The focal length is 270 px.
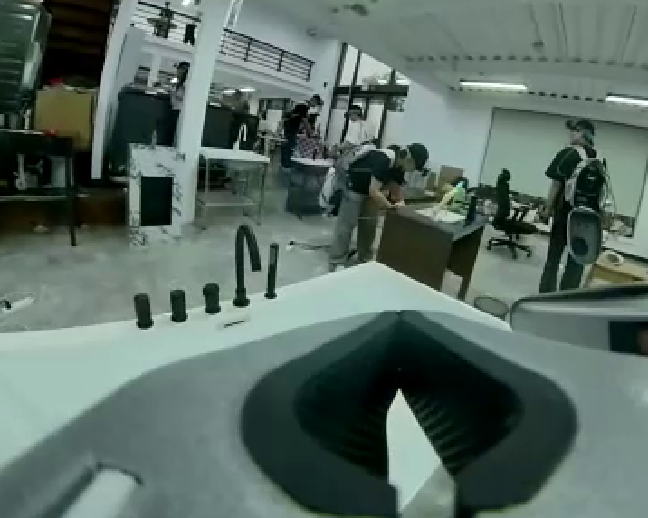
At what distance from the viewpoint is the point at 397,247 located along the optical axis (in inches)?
63.00

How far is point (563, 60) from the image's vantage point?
205.0 cm

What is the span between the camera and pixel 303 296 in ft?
3.432

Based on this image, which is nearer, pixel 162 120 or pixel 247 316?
pixel 247 316

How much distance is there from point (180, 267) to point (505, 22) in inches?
161.22

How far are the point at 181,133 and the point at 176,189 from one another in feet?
2.195

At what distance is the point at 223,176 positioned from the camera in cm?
338.6

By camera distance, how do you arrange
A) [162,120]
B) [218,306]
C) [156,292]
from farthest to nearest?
1. [162,120]
2. [156,292]
3. [218,306]

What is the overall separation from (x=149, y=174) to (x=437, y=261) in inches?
90.87

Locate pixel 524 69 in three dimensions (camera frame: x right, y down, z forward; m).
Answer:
(2.817, -2.668, 2.570)

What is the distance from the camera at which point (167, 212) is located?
237.6 cm

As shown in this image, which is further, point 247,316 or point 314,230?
point 314,230

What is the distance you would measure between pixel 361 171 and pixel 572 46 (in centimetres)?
314.1

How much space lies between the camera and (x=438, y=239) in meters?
1.397

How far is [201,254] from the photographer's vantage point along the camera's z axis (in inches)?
96.57

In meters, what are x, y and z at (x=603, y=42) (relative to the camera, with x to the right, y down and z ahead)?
(2.987, -2.246, 1.306)

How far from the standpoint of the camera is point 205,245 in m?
2.609
